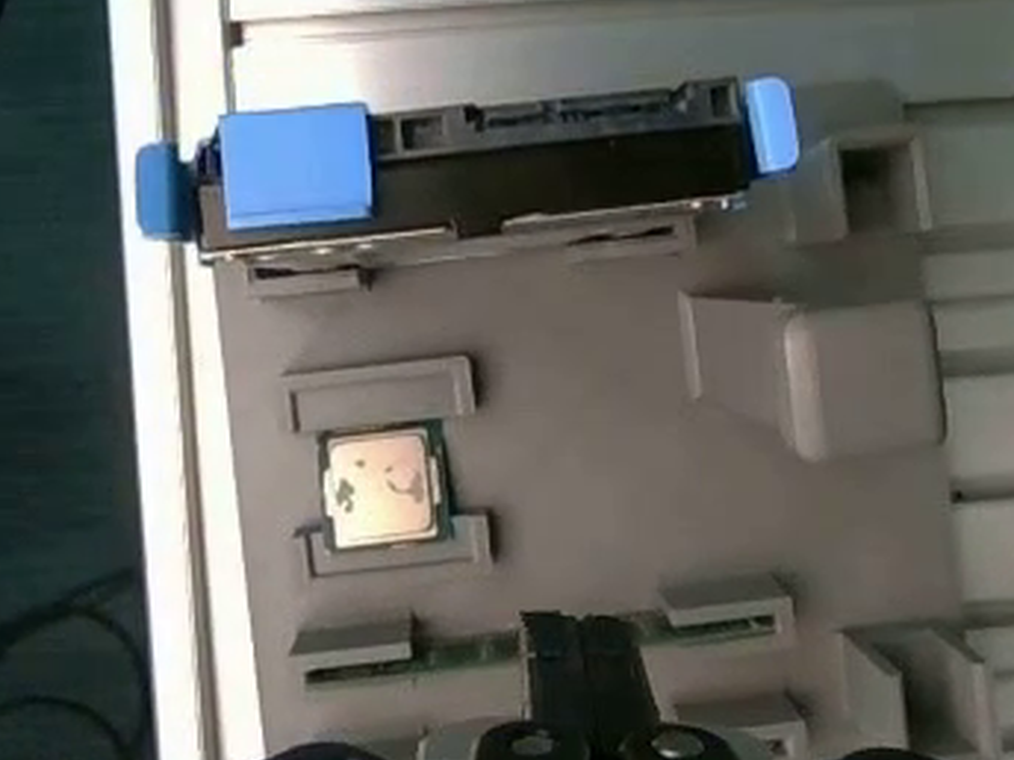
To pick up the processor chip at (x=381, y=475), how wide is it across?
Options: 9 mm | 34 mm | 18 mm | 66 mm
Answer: 34 mm
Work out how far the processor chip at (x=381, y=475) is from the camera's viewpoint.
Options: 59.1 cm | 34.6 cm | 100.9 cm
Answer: 34.6 cm
